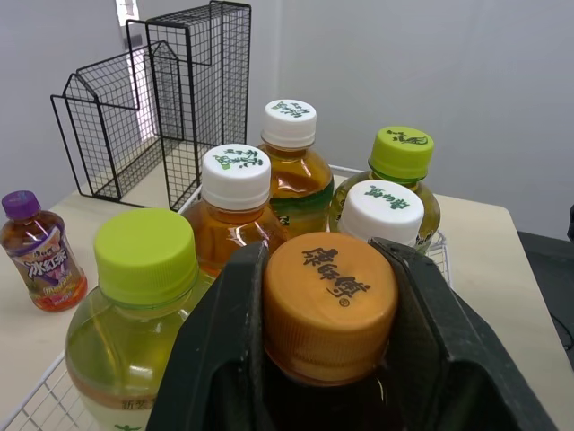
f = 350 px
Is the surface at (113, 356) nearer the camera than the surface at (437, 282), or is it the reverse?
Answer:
surface at (437, 282)
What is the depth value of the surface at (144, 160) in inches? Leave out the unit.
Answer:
27.8
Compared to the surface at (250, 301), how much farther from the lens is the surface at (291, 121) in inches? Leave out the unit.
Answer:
4.5
